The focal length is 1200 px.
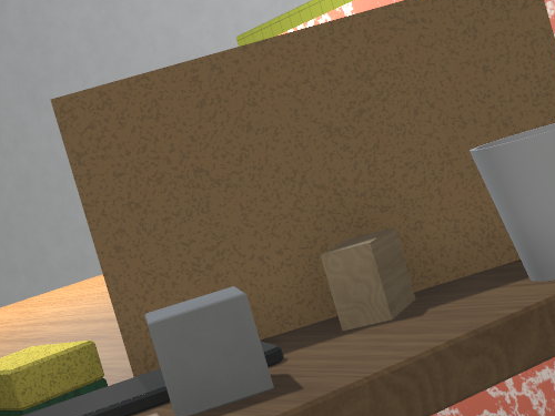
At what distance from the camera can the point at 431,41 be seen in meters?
0.718

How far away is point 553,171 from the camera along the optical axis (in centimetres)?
60.9

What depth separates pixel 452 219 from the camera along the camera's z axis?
2.367 ft

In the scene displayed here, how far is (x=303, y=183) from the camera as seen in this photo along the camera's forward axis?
0.714 metres

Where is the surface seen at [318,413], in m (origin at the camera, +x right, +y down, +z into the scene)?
(0.017, 0.087, 0.512)

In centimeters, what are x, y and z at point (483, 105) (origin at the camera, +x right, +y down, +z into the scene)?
(12.4, -6.2, 72.1)

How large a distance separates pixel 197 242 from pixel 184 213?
0.018 meters

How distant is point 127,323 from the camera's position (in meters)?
0.708

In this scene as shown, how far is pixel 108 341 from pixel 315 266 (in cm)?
29.4

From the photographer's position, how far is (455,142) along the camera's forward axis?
72.1cm

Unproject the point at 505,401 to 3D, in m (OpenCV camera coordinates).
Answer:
(0.306, 0.260, 1.610)

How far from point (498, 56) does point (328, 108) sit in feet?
0.358

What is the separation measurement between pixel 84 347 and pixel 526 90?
0.305 meters

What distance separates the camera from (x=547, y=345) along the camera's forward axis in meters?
0.579

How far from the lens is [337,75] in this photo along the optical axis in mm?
714

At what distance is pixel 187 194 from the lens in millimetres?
709
